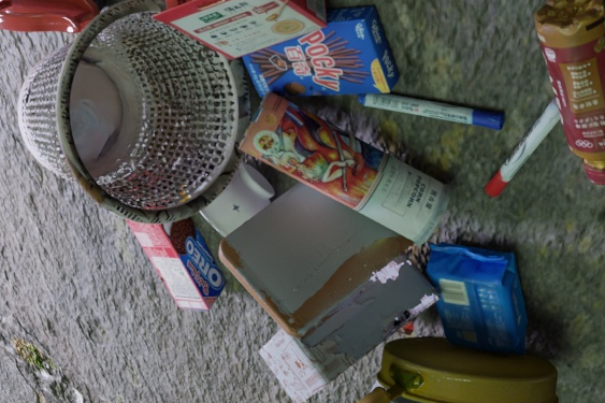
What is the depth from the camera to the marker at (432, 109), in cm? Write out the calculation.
Edge pixels: (359, 98), (503, 121)
True size across the view ≈ 14.2 cm
Size in pixels = √((503 − 359)² + (121 − 98)²) = 146 px
Focal length ≈ 990 px
Distance = focal length × true size ÷ size in pixels = 990 × 14.2 ÷ 146 = 96.3 cm
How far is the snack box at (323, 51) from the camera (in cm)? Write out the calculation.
Edge pixels: (244, 62), (390, 47)
True size across the view ≈ 14.5 cm
Size in pixels = √((390 − 244)² + (62 − 47)²) = 147 px
Distance = focal length × true size ÷ size in pixels = 990 × 14.5 ÷ 147 = 97.7 cm
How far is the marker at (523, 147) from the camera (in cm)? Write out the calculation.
Edge pixels: (557, 107), (489, 196)
True size across the view ≈ 10.6 cm
Size in pixels = √((557 − 489)² + (196 − 107)²) = 112 px
Distance = focal length × true size ÷ size in pixels = 990 × 10.6 ÷ 112 = 93.7 cm
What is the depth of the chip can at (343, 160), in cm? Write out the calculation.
Edge pixels: (251, 121), (440, 220)
True size across the view ≈ 21.9 cm
Size in pixels = √((440 − 251)² + (220 − 121)²) = 213 px
Distance = focal length × true size ÷ size in pixels = 990 × 21.9 ÷ 213 = 101.8 cm
